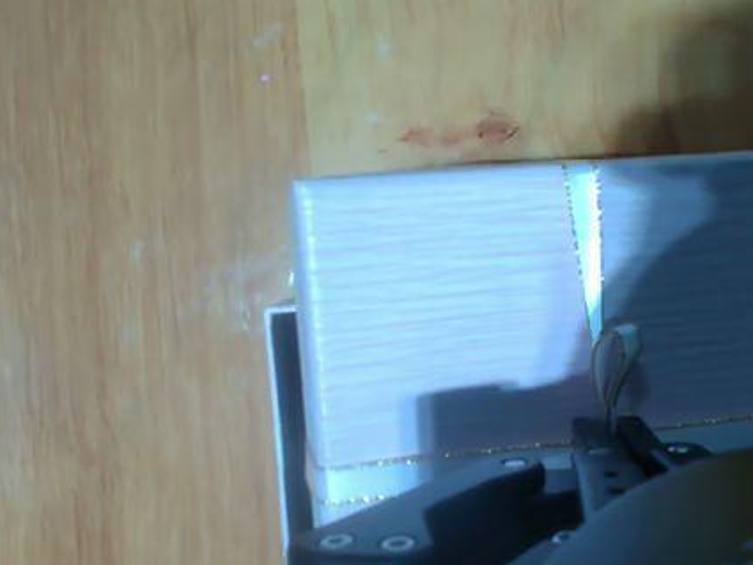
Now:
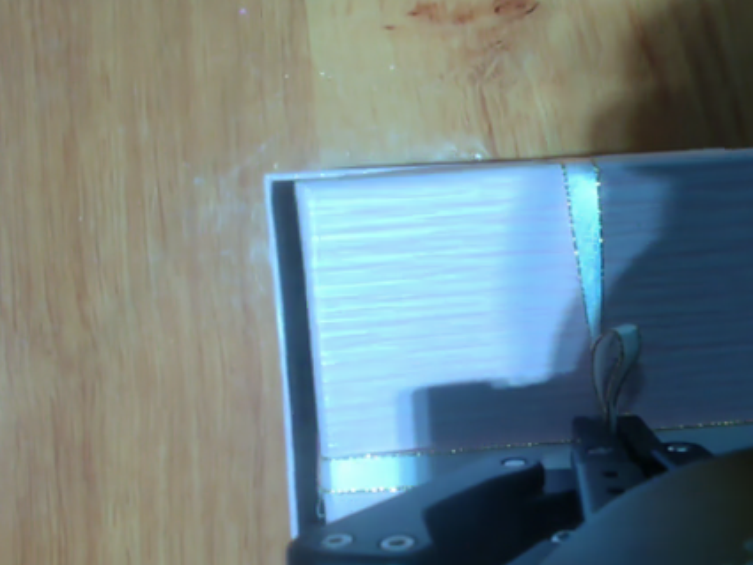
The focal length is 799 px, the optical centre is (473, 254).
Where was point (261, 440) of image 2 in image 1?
[265, 528]
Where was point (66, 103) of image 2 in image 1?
[89, 222]
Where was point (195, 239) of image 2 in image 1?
[206, 344]
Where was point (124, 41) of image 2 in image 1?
[143, 166]
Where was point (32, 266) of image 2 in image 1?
[58, 369]
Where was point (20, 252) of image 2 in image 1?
[47, 357]
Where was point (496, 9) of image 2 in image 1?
[480, 134]
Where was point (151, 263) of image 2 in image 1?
[165, 366]
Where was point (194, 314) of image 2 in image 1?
[204, 412]
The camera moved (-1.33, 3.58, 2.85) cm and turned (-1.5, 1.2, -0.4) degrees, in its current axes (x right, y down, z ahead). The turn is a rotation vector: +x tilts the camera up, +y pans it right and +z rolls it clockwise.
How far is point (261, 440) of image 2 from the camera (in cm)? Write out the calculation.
In image 1: (265, 528)
Lens distortion: small
With the camera's turn undone = (265, 528) rotated by (1.5, -1.2, 0.4) degrees = (247, 505)
Disparity in y = 505 - 440 = 65 px
Pixels from centre = 505 - 254 = 251 px
Depth = (focal length × move down - pixels from centre × move ahead) / disparity = (799 × 3.58 - 251 × 2.85) / 65 = (2860.42 - 715.35) / 65 = 2145.07 / 65 = 33.0 cm
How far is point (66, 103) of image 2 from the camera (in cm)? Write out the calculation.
In image 1: (89, 222)
Lens distortion: small
With the camera's turn undone = (89, 222) rotated by (1.5, -1.2, 0.4) degrees = (68, 198)
Disparity in y = 198 - 103 = 95 px
Pixels from centre = 198 - 254 = -56 px
Depth = (focal length × move down - pixels from centre × move ahead) / disparity = (799 × 3.58 - (-56) × 2.85) / 95 = (2860.42 - (-159.6)) / 95 = 3020.02 / 95 = 31.8 cm
